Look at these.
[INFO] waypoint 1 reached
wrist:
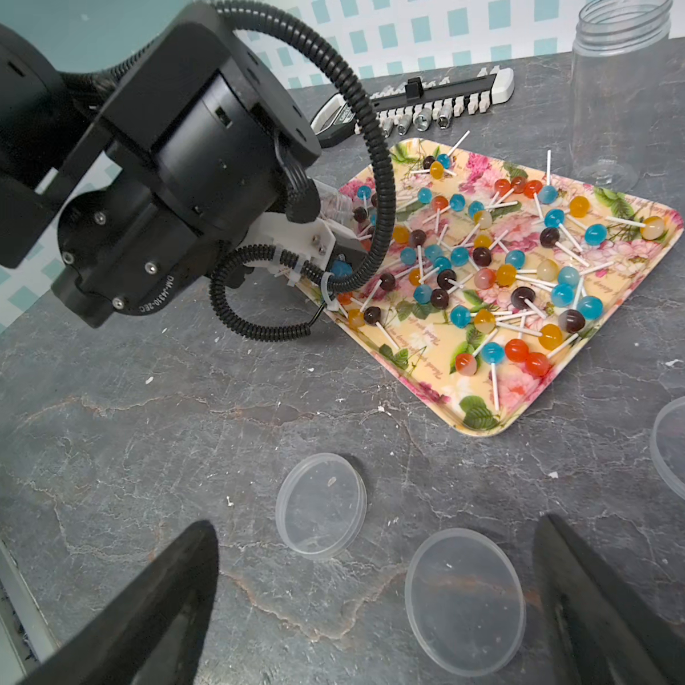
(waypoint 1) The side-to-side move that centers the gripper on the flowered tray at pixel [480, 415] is seven centimetres to the right.
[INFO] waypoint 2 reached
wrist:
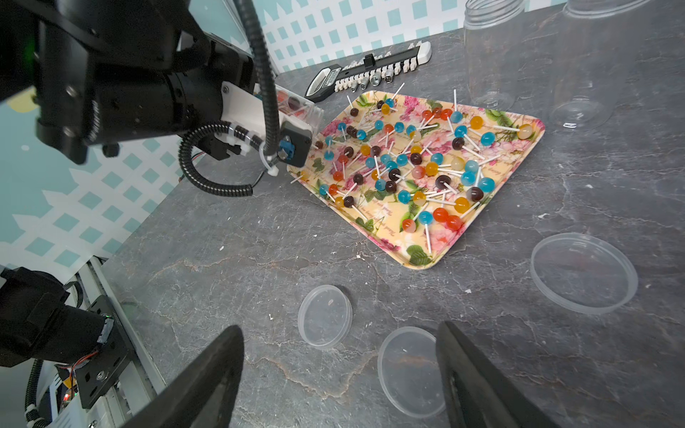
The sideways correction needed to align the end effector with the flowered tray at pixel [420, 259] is eight centimetres to the right.
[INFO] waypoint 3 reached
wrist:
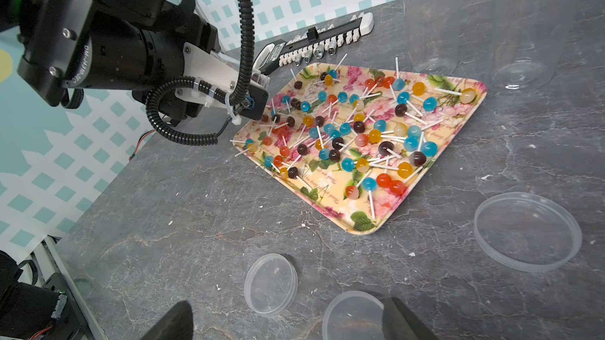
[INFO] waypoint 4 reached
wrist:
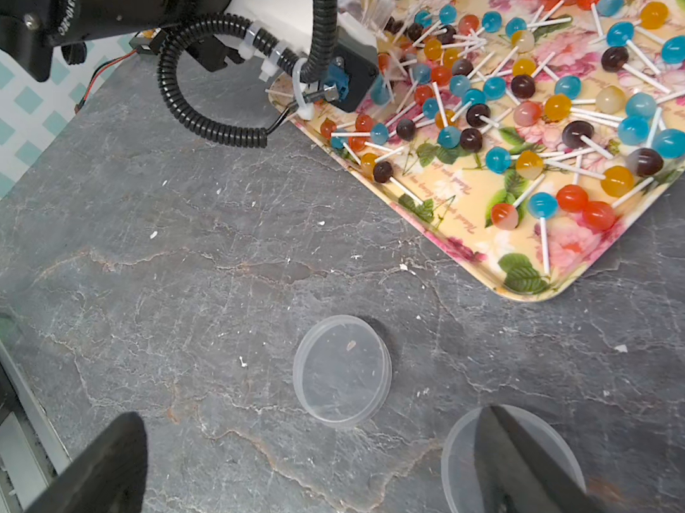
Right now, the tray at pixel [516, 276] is seventeen centimetres from the gripper tips.
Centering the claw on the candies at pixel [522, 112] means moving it thirteen centimetres to the right and two centimetres up.
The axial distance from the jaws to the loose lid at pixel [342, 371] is twelve centimetres.
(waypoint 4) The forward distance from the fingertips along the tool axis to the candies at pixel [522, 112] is twenty centimetres.
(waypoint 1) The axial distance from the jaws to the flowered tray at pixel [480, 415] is thirteen centimetres.
